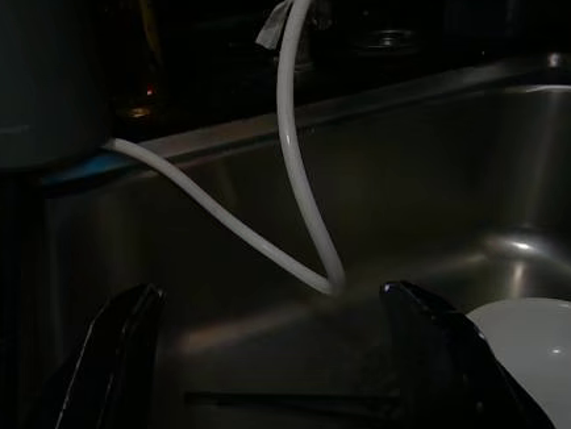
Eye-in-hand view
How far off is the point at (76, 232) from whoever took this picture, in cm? Its depth is about 38.3 cm.
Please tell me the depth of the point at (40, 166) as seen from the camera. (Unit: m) 0.372 m or so.
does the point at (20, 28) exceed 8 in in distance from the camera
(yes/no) Yes
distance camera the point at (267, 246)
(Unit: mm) It's 428 mm away.
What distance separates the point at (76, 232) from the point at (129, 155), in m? Roughly 0.075 m in a straight line.
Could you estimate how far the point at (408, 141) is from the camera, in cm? Somewhere near 50.8 cm.
